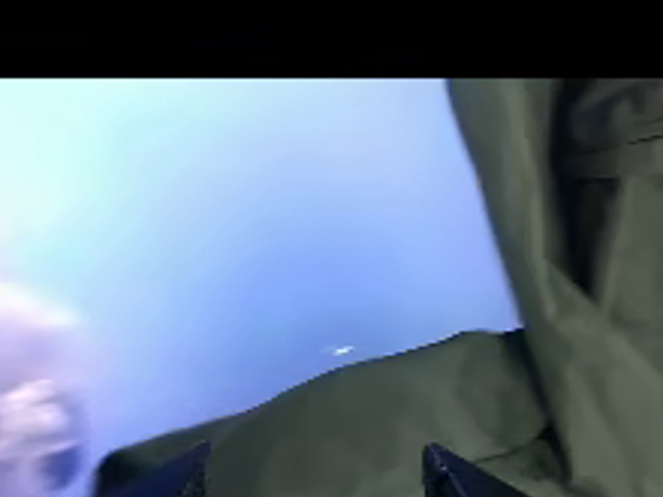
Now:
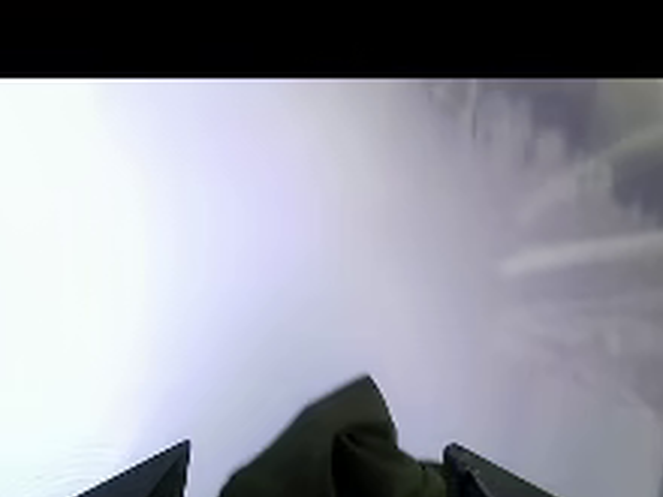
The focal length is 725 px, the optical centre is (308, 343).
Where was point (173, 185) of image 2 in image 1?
out of view
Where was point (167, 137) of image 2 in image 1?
out of view
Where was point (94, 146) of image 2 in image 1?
out of view
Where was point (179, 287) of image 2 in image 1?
out of view
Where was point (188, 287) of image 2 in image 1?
out of view
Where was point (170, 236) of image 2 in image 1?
out of view
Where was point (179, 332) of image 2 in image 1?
out of view
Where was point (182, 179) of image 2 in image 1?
out of view
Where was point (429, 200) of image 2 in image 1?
out of view
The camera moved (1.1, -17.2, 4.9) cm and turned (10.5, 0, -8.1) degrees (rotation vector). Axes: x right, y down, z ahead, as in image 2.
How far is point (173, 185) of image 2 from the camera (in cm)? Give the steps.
Same point in image 1: out of view, so can't triangulate
Estimated depth: about 22.0 cm
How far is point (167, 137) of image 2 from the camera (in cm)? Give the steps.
Same point in image 1: out of view, so can't triangulate
Estimated depth: about 21.9 cm
